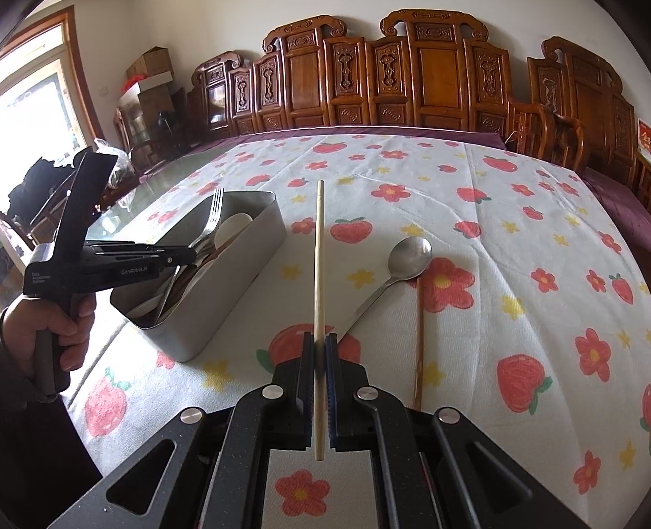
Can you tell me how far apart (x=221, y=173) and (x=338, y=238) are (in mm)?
433

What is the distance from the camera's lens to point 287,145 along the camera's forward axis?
0.649 meters

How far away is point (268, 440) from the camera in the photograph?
0.062 meters

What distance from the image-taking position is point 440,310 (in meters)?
0.204

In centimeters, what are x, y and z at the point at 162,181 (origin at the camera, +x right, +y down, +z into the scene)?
(-53.3, -28.2, 70.8)

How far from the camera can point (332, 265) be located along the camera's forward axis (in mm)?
266

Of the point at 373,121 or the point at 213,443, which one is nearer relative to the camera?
the point at 213,443

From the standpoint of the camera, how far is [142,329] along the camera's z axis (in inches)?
6.54

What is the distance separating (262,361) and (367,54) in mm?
1385

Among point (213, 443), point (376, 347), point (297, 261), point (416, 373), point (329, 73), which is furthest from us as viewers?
point (329, 73)

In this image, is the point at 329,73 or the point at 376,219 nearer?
the point at 376,219

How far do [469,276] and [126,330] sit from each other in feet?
1.257

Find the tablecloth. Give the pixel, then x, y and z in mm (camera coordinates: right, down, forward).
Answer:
(511,229), at (235, -47, 266)

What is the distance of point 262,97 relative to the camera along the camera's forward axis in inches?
51.83

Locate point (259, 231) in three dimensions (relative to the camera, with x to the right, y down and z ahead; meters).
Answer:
(-0.068, -0.034, 0.262)

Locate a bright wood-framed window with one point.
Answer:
(33, 88)

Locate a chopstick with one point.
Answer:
[320,254]

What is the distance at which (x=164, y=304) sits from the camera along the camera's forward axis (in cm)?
25.2

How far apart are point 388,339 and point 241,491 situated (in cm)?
17.0

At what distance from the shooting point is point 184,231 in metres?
0.301
